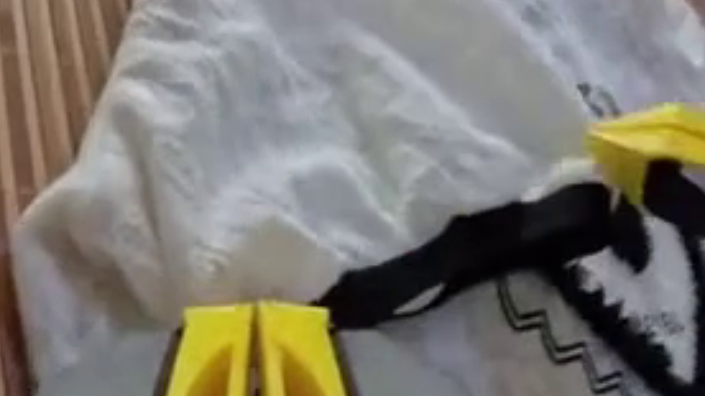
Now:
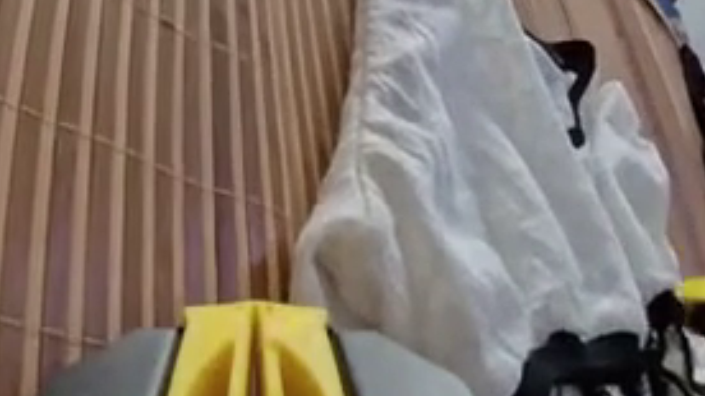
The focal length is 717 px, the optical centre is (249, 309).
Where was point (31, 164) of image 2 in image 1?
out of view
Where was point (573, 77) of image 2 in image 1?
out of view
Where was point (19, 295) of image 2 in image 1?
out of view
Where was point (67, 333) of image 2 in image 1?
out of view
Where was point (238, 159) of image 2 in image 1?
out of view
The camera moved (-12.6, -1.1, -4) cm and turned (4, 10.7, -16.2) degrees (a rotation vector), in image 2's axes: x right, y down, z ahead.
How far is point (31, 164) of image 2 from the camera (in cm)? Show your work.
In image 1: out of view, so can't triangulate
Depth by eye ≈ 20.2 cm
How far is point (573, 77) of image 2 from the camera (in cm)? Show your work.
In image 1: out of view, so can't triangulate
Depth by eye ≈ 67.3 cm
